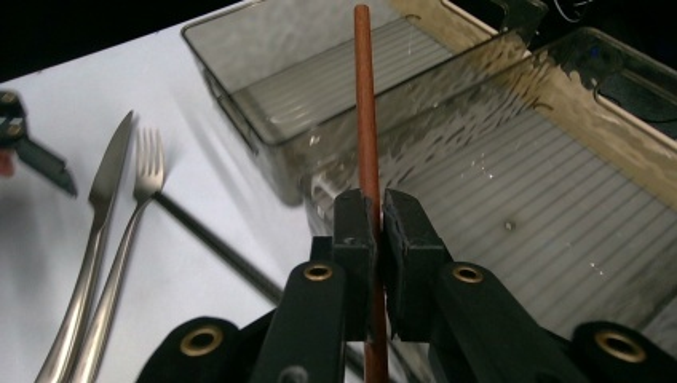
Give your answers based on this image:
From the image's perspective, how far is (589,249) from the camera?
24.4cm

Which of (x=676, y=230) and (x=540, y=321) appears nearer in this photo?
(x=540, y=321)

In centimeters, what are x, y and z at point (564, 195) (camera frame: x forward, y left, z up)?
(26.8, -17.6, -0.3)

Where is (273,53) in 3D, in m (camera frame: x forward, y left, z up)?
(0.341, 0.063, 0.136)

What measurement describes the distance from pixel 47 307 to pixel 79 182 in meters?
0.11

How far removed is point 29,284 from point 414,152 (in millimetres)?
290

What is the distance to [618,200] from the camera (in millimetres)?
265

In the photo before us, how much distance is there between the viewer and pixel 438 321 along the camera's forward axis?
7.2 centimetres

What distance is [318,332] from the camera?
5.4 centimetres

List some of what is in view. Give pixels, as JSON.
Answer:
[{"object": "brown wooden chopstick", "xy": [366, 102]}]

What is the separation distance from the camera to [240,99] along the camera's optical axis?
0.34 m

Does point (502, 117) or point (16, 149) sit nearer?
point (16, 149)

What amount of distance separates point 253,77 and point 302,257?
19.8cm

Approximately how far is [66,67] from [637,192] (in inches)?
21.97

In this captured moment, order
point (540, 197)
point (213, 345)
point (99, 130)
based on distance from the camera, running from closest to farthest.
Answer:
point (213, 345) → point (540, 197) → point (99, 130)

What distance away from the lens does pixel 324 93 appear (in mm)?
339

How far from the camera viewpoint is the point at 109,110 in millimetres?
337

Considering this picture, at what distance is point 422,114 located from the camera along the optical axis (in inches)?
8.75
